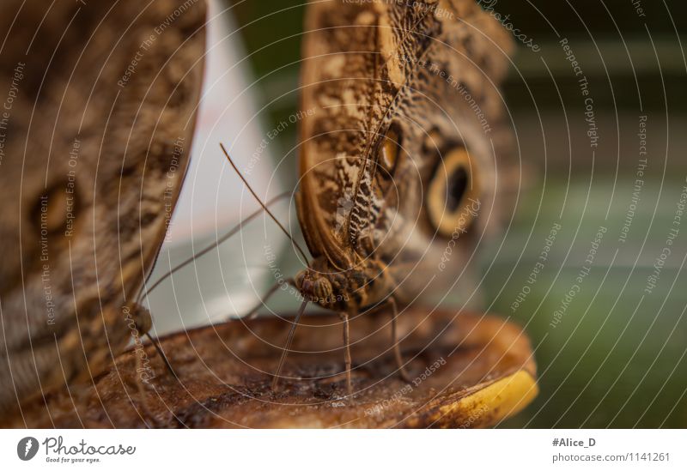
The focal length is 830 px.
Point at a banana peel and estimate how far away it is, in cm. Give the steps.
Pixel: (311, 376)
Edges: (10, 423), (534, 363)
Apparent size = √((534 - 10)² + (423 - 363)²) = 527 px
True size ≈ 11.5 cm
Depth = focal length × true size / apparent size = 830 × 11.5 / 527 = 18.1 cm
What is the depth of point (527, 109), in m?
0.24
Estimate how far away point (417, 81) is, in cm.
19.9
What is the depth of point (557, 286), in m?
0.23
